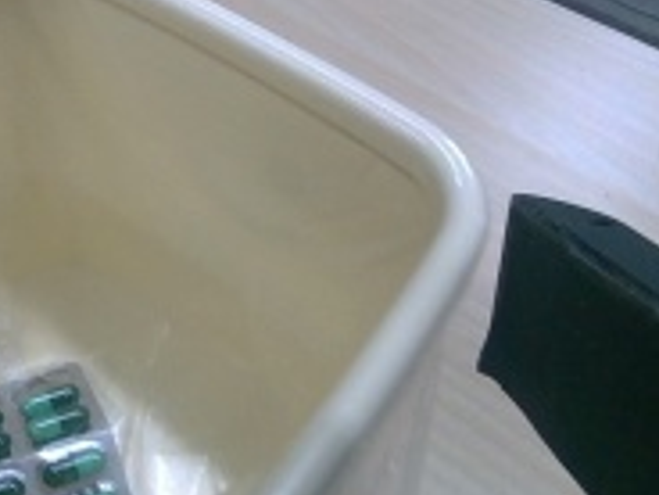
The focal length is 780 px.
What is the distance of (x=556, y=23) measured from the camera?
464 mm

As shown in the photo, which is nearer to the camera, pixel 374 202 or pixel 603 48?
pixel 374 202

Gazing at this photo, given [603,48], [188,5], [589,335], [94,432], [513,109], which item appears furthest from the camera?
[603,48]

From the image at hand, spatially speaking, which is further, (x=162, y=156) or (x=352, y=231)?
(x=162, y=156)

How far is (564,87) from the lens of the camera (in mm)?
431

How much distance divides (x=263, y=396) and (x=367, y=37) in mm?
224

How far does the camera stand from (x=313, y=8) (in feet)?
1.433

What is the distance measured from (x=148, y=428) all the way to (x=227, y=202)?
0.094 m

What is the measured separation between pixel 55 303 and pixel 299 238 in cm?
12.0

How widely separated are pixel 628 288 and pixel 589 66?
0.389 metres

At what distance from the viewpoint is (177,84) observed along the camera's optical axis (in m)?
0.212

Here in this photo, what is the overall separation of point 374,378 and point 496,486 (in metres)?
0.171

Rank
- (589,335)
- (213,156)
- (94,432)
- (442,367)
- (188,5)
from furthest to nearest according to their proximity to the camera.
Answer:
(442,367), (94,432), (213,156), (188,5), (589,335)

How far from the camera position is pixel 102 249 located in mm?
291

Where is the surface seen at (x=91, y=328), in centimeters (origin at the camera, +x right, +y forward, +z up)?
(-9.2, 29.2, -3.2)

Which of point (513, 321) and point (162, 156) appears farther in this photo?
point (162, 156)

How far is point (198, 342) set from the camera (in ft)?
0.969

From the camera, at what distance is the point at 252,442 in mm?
280

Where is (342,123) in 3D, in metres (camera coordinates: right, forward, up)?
(0.002, 0.187, 0.029)

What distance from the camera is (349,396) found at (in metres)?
0.139

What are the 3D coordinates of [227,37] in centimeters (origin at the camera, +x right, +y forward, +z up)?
(-2.5, 19.1, 5.2)

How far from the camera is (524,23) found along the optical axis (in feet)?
1.507

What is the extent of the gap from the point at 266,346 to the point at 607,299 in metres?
0.196
